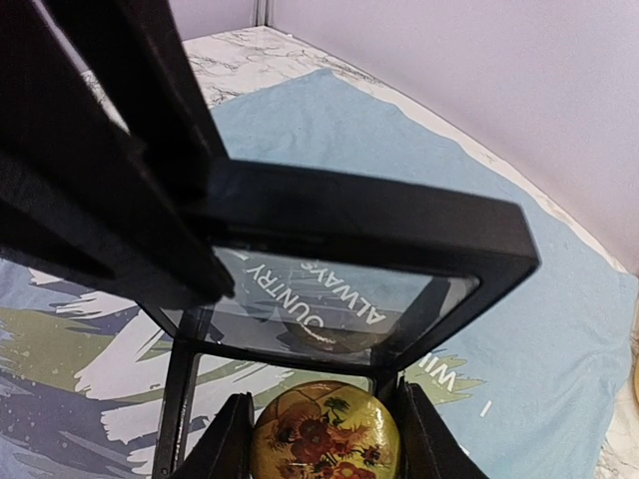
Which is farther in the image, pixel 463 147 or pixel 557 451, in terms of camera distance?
pixel 463 147

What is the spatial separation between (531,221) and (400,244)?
0.331 metres

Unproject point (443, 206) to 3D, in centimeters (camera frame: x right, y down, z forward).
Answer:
(1.6, -0.4, 4.1)

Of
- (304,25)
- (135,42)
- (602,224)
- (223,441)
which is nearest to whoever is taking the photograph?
(135,42)

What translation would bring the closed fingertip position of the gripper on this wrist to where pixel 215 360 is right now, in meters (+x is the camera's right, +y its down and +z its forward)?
(-0.055, 0.018, 0.087)

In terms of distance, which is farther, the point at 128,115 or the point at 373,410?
the point at 373,410

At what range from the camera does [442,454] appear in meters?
0.060

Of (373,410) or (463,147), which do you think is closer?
(373,410)

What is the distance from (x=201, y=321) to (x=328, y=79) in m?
0.411

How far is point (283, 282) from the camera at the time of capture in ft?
0.170

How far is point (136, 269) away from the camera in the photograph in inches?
1.44

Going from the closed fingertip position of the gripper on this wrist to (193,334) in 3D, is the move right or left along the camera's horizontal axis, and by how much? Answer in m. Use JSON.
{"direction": "left", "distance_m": 0.035}

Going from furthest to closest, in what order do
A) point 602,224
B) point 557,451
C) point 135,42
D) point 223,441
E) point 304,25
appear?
point 304,25, point 602,224, point 557,451, point 223,441, point 135,42

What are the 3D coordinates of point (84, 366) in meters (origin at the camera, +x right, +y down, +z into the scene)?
(-0.133, 0.076, 0.161)

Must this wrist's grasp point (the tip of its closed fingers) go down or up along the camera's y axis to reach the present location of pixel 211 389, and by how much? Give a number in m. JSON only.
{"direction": "down", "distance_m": 0.031}

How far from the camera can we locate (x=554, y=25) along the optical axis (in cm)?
26.0

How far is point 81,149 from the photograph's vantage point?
0.023 m

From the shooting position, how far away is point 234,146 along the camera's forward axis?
0.304m

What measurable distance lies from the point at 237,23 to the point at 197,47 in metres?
0.182

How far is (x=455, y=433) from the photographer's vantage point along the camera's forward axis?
6.50 inches

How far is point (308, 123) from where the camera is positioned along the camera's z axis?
1.126ft

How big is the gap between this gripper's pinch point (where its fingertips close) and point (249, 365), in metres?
0.097

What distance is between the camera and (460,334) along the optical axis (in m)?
0.209

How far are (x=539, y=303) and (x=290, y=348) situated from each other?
9.42 inches

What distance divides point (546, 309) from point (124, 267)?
29.1 centimetres

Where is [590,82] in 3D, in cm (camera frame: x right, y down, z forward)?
(30.1, -16.7, 25.9)

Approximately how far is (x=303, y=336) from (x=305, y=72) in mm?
434
